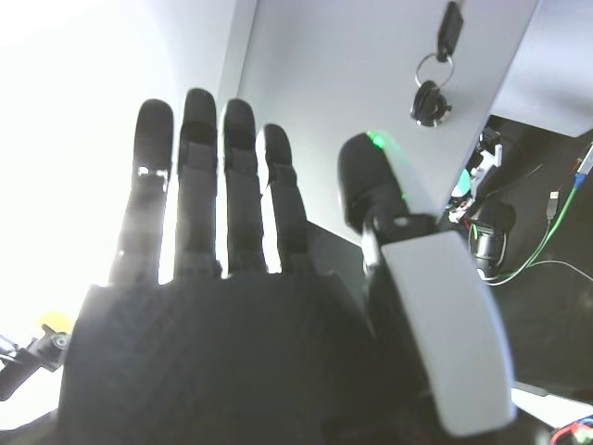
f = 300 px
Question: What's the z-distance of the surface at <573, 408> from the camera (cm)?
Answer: I'd say 36.8 centimeters.

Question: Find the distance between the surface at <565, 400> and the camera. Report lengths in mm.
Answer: About 379 millimeters from the camera.

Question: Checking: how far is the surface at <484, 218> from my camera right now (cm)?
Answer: About 53.4 centimeters.

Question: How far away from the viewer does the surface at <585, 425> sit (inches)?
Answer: Looks like 10.3 inches.

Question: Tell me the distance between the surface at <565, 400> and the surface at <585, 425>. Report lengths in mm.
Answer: Somewhere around 155 millimeters.

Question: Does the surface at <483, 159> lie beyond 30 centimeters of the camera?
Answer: Yes.

